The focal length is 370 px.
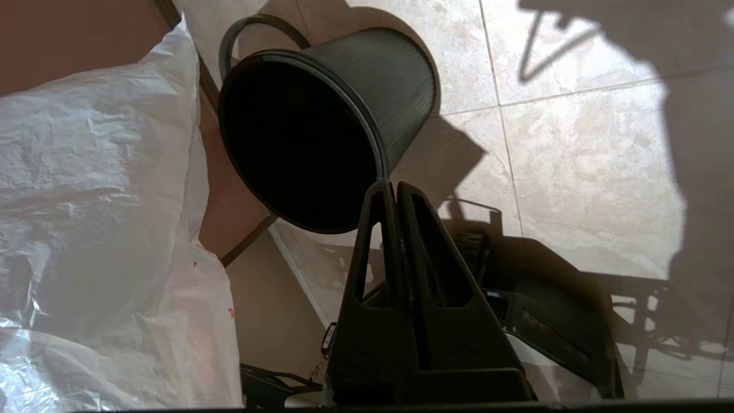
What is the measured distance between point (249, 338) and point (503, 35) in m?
0.96

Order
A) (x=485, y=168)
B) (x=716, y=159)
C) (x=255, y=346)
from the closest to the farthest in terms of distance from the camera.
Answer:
(x=716, y=159) < (x=485, y=168) < (x=255, y=346)

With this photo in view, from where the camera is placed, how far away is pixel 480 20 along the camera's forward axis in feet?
1.79

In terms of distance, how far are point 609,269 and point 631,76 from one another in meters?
0.34

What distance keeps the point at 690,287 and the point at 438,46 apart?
58.3 cm

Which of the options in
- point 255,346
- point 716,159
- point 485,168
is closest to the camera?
point 716,159

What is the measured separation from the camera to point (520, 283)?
69.1cm

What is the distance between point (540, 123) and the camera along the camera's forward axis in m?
0.59

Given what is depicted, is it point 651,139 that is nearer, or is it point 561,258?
point 651,139

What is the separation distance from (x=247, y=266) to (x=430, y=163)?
2.011 ft

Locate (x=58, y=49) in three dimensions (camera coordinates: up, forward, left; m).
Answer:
(0.266, 0.624, 0.527)

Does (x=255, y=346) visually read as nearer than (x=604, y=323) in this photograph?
No

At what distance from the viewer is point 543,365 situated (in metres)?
0.52

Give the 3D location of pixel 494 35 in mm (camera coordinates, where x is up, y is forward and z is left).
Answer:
(254, 548, -186)

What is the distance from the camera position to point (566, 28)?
0.50 meters

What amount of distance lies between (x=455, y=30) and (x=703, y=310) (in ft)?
2.08

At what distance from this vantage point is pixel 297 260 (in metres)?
1.13

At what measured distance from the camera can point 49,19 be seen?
617 mm

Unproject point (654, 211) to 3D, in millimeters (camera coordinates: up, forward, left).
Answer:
(-9, 579, -451)

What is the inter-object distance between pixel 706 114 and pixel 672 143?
0.161 ft

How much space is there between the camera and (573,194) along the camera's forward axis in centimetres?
62.5

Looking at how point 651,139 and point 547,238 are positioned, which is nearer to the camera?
point 651,139

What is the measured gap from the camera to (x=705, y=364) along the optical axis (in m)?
0.69
